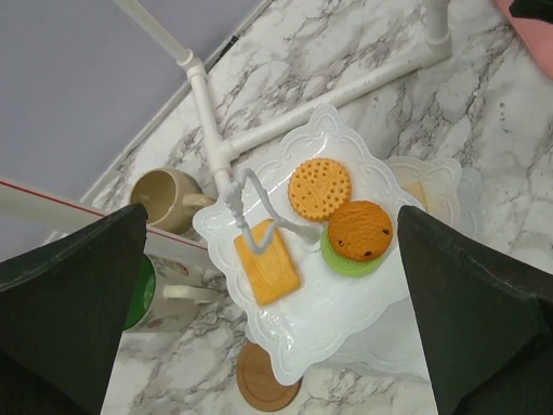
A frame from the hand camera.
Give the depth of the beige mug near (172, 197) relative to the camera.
0.622 m
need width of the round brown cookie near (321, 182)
0.048 m
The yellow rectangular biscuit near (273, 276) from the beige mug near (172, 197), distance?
0.355 m
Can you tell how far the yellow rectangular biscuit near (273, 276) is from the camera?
0.306 m
